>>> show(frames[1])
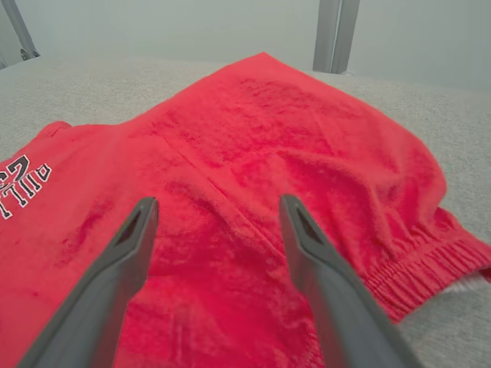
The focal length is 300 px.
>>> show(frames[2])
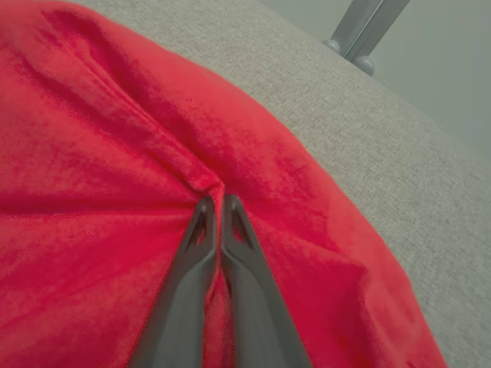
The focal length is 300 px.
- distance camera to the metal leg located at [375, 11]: 49.4cm.
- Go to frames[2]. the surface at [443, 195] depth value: 19.0cm.
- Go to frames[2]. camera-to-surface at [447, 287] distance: 14.9cm.
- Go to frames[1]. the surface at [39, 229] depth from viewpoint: 17.7cm.
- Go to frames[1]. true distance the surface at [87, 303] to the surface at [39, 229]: 14.9cm.
